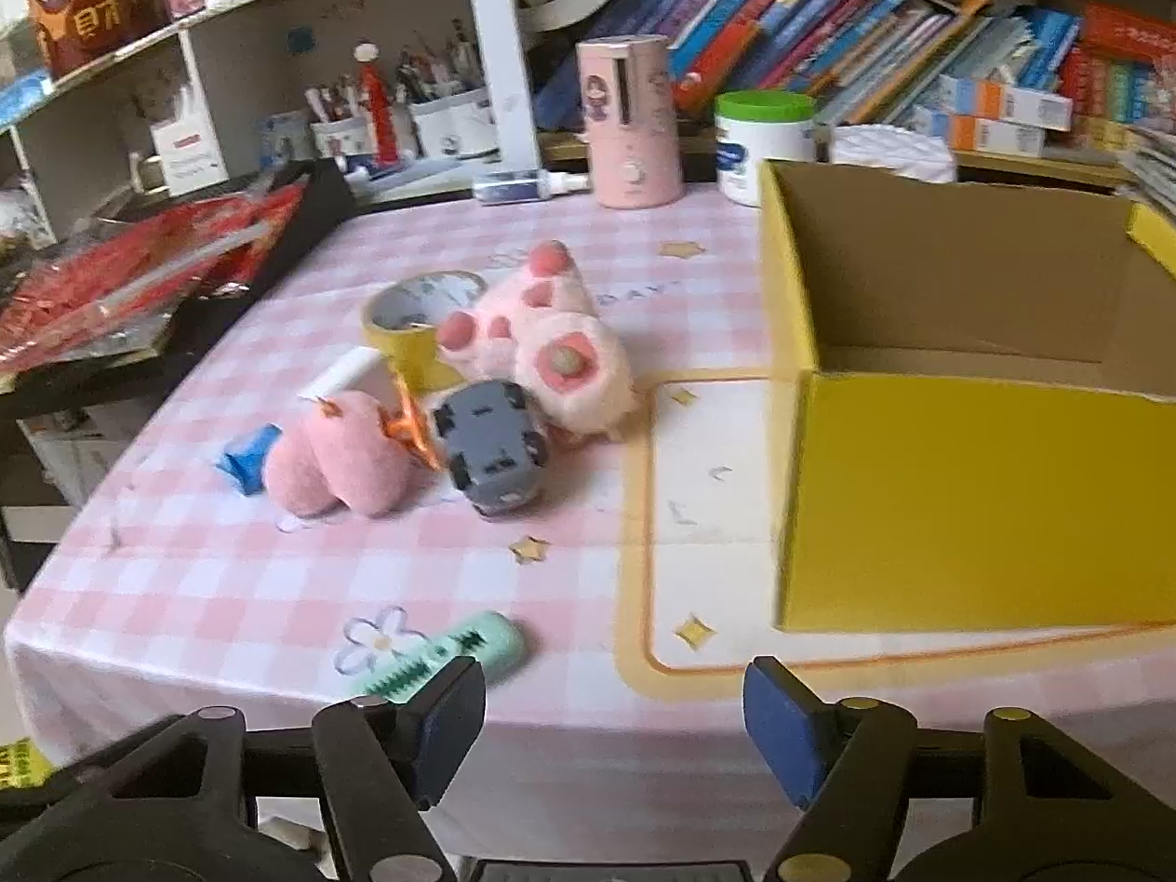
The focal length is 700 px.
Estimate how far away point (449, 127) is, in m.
0.804
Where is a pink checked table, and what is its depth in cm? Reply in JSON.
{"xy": [281, 595], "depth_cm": 30.6}
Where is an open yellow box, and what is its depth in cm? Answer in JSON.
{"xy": [1051, 463], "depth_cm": 19.0}
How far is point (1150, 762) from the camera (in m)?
0.244
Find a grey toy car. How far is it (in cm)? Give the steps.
Position in the image: (488, 446)
Edges: (465, 384), (525, 505)
Size in pixels = √((525 − 465)² + (505 − 384)²) = 135 px
Real size ≈ 6.5 cm
Depth = focal length × real size / size in pixels = 700 × 6.5 / 135 = 33.7 cm
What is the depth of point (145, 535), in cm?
35.2
